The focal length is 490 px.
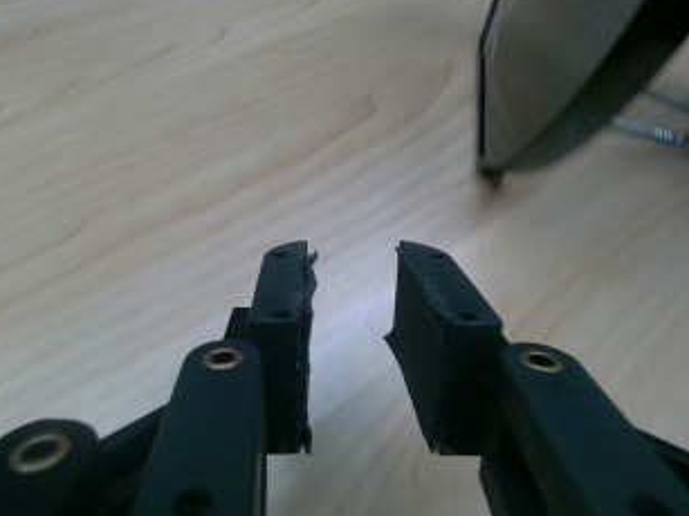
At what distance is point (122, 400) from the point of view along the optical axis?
121mm

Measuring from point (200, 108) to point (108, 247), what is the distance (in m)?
0.082

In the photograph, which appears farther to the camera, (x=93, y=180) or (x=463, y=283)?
(x=93, y=180)

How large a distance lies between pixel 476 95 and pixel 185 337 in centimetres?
16.7

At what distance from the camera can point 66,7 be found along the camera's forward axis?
0.261 meters

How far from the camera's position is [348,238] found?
0.533ft

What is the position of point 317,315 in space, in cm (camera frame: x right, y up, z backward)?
(-0.8, -1.7, -14.2)

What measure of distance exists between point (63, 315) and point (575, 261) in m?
0.159

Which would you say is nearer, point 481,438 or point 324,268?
point 481,438

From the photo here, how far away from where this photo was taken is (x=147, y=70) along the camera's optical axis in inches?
8.78

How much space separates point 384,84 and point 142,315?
15.2cm

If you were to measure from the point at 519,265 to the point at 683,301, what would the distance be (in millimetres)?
48

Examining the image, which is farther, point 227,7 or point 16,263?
point 227,7

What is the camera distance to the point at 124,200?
6.56 inches

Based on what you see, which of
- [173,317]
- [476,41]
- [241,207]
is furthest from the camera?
[476,41]

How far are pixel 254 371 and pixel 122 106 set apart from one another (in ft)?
0.590

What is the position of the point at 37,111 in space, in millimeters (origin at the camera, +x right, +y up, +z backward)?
(-132, 63, -198)

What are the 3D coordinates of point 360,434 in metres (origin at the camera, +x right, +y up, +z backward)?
(0.004, -0.043, -0.121)

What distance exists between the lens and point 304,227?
0.538 ft

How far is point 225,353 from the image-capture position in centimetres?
7.1

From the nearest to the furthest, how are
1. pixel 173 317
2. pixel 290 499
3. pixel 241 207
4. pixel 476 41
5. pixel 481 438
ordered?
pixel 481 438 < pixel 290 499 < pixel 173 317 < pixel 241 207 < pixel 476 41

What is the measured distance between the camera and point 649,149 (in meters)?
0.205

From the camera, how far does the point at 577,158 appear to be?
19.9 centimetres
